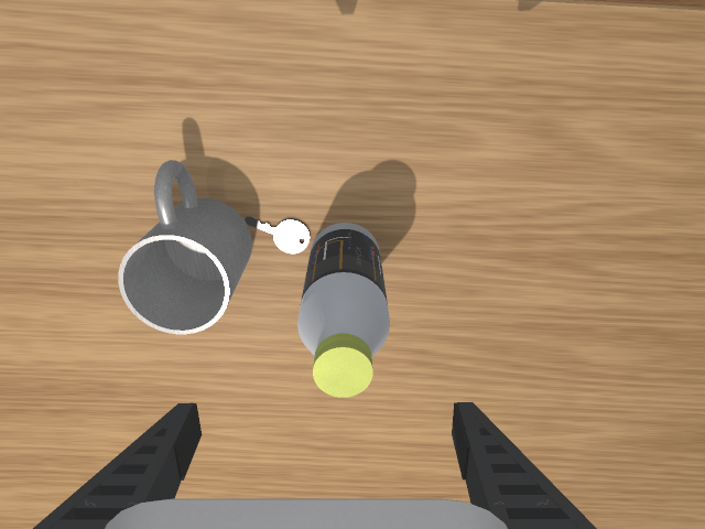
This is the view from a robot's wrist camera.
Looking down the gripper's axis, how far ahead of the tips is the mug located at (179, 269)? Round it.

approx. 9 in

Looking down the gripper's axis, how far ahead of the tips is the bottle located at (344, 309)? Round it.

approx. 5 in

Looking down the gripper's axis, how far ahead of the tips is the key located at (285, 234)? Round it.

approx. 10 in

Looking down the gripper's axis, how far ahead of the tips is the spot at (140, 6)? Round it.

approx. 10 in

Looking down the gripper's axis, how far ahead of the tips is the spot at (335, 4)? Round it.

approx. 10 in

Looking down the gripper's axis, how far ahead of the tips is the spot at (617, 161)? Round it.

approx. 10 in

